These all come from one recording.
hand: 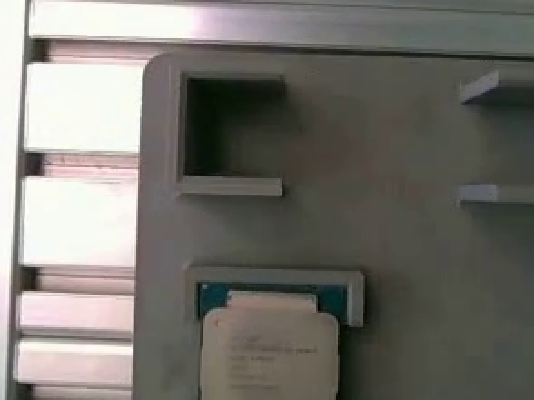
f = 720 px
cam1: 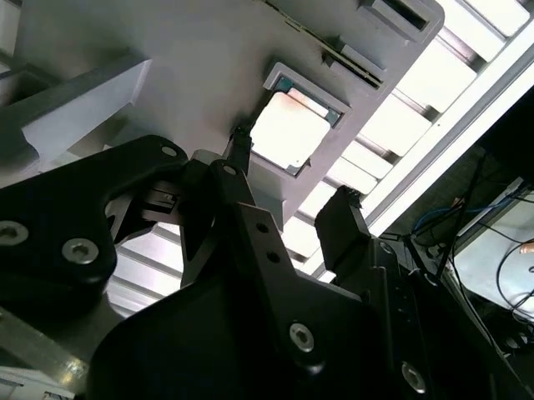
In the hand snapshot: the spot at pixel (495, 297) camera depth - 245 mm
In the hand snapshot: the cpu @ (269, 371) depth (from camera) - 230 mm
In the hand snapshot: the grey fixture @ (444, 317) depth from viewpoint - 245 mm
